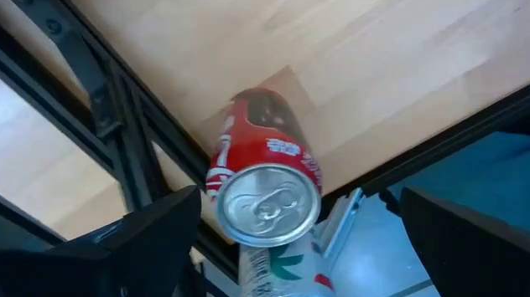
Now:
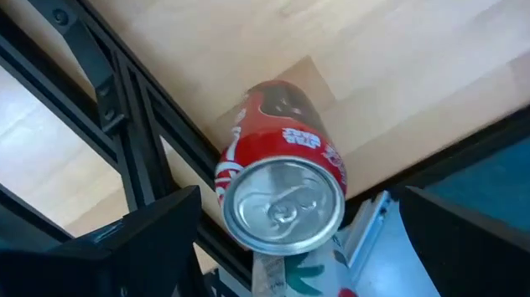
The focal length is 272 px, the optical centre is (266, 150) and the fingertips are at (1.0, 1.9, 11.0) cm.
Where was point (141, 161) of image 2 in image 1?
[137, 167]
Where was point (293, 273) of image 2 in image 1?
[276, 262]
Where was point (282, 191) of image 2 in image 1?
[266, 193]
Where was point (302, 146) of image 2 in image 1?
[284, 155]
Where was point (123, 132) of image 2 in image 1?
[118, 138]
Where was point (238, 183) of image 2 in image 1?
[229, 186]
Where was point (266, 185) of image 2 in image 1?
[253, 188]
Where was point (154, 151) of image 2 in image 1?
[148, 156]
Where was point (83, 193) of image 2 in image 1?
[70, 194]
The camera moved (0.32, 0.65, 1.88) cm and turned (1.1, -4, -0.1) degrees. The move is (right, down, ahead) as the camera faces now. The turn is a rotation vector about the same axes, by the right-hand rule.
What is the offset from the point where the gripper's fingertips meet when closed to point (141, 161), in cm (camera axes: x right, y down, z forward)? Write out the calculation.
In image 1: (137, 167)
Lens distortion: small
Corrected for the turn = (137, 167) rotated by (-1.1, 4, 0.1) degrees = (159, 171)
Parallax in x = 159 - 141 = 18 px
Pixels from centre = 159 - 266 = -107 px
Depth = (focal length * move right - pixels from centre * move ahead) / parallax = (272 * 0.32 - (-107) * 1.88) / 18 = (87.04 - (-201.16)) / 18 = 288.2 / 18 = 16.0 cm
Right of the camera = (x - centre x) * depth / focal length = (141 - 266) * 16.0 / 272 = -7.4 cm
Down from the camera = (y - centre y) * depth / focal length = (161 - 150) * 16.0 / 272 = 0.6 cm
From the fingertips = (right, down, depth) - fingertips = (-7.4, 0.6, 16.0) - (1.0, 1.9, 11.0) = (-8.4, -1.3, 5.0) cm
Between the fingers? no
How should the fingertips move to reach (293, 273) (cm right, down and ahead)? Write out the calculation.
In image 1: (276, 262)
Lens distortion: small
Corrected for the turn = (276, 262) rotated by (-1.1, 4, 0.1) degrees = (295, 269)
Parallax in y = 269 - 273 = -4 px, too small to triangulate
Estimated depth: about 13.6 cm
Right of the camera = (x - centre x) * depth / focal length = (293 - 266) * 13.6 / 272 = 1.3 cm
Down from the camera = (y - centre y) * depth / focal length = (273 - 150) * 13.6 / 272 = 6.1 cm
From the fingertips = (right, down, depth) - fingertips = (1.3, 6.1, 13.6) - (1.0, 1.9, 11.0) = (0.3, 4.2, 2.6) cm
Between the fingers? no
